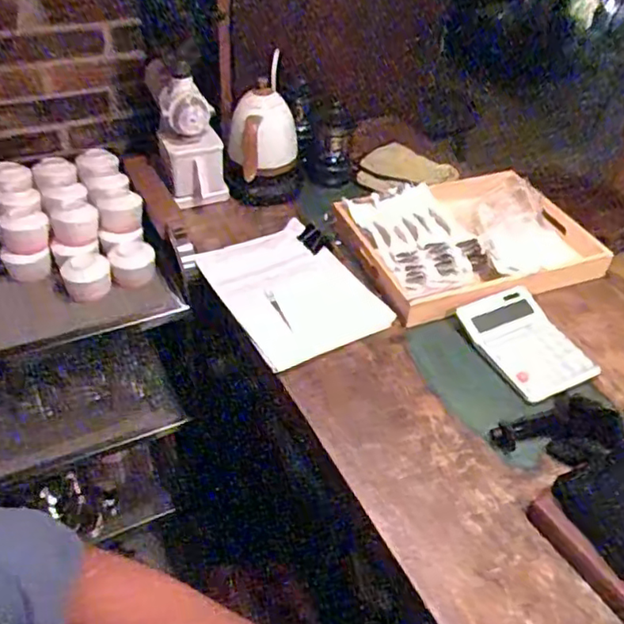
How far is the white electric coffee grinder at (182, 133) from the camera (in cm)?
118.4
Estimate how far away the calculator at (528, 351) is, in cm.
96.6
